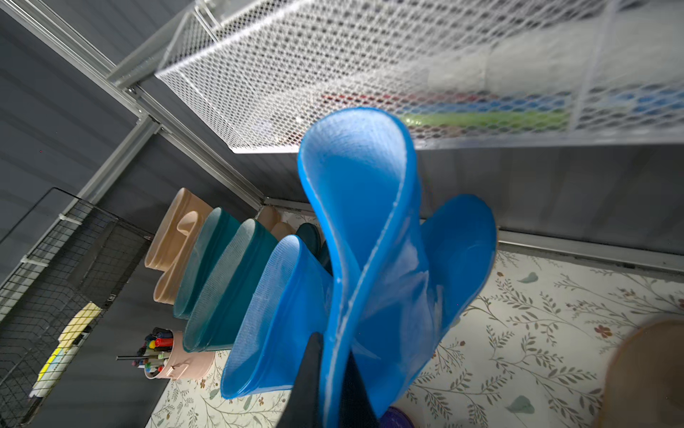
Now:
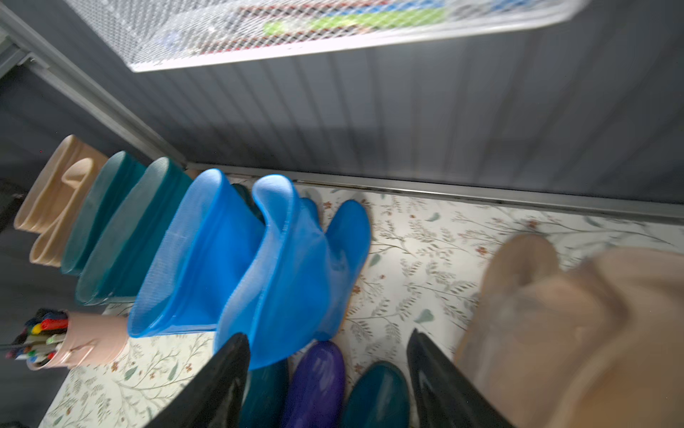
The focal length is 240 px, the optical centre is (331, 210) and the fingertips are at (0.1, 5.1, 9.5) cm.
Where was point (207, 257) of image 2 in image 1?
[287, 319]
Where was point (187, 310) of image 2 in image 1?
[270, 372]
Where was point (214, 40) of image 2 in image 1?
[302, 130]
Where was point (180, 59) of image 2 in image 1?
[270, 144]
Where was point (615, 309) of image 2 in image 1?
out of view
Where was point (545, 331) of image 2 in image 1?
out of view
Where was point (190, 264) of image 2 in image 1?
[273, 328]
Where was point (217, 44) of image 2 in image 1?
[304, 134]
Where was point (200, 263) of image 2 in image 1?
[282, 325]
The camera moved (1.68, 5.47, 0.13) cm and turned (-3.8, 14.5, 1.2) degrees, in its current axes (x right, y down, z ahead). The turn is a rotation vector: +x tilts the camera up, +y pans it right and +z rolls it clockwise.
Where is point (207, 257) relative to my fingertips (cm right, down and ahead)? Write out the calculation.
Same point in image 1: (287, 319)
Lens distortion: small, but non-square pixels can throw off triangulation
Estimated depth ≈ 24.9 cm
Right of the camera ≈ -12.9 cm
Down from the camera ≈ 4.6 cm
Offset = (right, down, depth) - fingertips = (-12.9, 4.6, 24.9) - (0.1, 5.1, 9.5) = (-13.0, -0.5, 15.4) cm
Is that point where the fingertips would close? no
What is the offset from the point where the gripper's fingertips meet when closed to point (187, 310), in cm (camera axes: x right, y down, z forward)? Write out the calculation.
Same point in image 1: (270, 372)
Lens distortion: small
Corrected for the turn = (270, 372) rotated by (3.8, -14.5, -1.2) degrees = (207, 366)
Shift in y = 366 - 310 = 56 px
Pixels from centre = 366 - 210 = 156 px
Depth = (focal length · move down - pixels from centre · move ahead) / shift = (240 · 5.47 - 156 · 0.13) / 56 = (1312.8 - 20.28) / 56 = 1292.52 / 56 = 23.1 cm
Right of the camera ≈ -13.8 cm
Down from the camera ≈ 9.0 cm
Offset = (right, down, depth) - fingertips = (-13.8, 9.0, 23.1) - (0.1, 5.1, 9.5) = (-13.9, 3.9, 13.6) cm
Is that point where the fingertips would close? no
